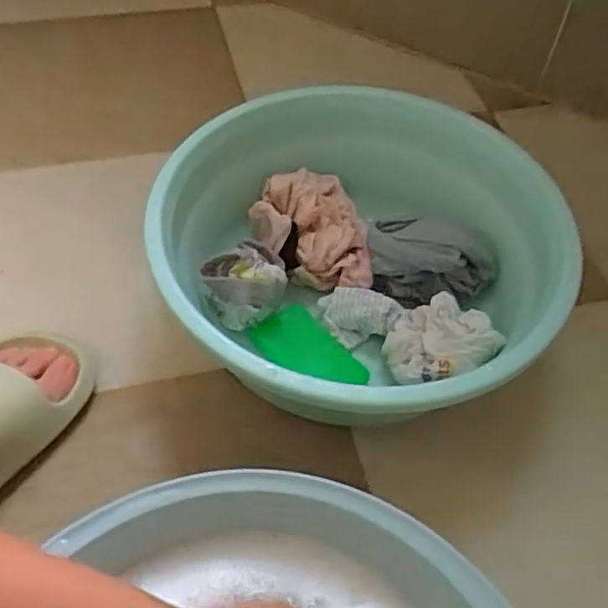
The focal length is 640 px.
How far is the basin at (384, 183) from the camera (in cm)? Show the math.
Endpoints: (146, 255), (583, 255)
True size ≈ 37.7 cm
Apparent size = 583 - 146 = 437 px
Distance from the camera = focal length * true size / apparent size = 640 * 37.7 / 437 = 55.2 cm
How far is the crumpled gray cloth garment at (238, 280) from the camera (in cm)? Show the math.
Endpoints: (212, 304), (284, 264)
True size ≈ 7.2 cm
Apparent size = sqrt((284 - 212)^2 + (304 - 264)^2) = 82 px
Distance from the camera = focal length * true size / apparent size = 640 * 7.2 / 82 = 56.2 cm
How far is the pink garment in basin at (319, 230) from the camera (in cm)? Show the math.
Endpoints: (252, 226), (364, 226)
True size ≈ 10.6 cm
Apparent size = 364 - 252 = 112 px
Distance from the camera = focal length * true size / apparent size = 640 * 10.6 / 112 = 60.6 cm
